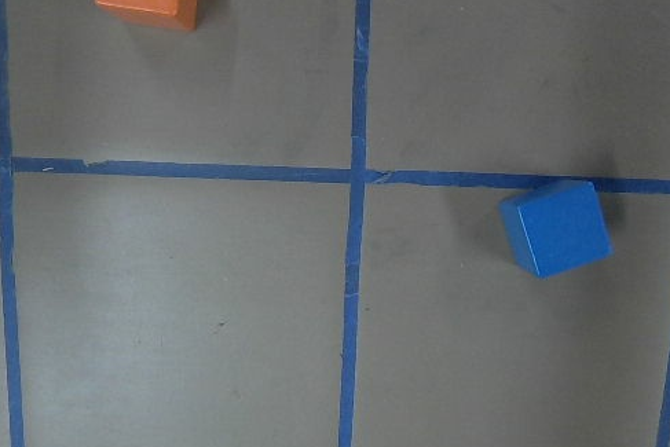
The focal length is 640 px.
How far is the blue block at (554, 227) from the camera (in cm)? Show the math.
Actual size ≈ 5.9 cm
Edge pixels: (511, 242), (601, 212)
Size in the image = √((601 − 511)² + (242 − 212)²) = 95 px
Distance = focal length × actual size / size in the image = 640 × 5.9 / 95 = 39.7 cm
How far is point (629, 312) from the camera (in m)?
0.457
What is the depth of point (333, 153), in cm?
44.0
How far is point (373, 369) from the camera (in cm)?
46.6
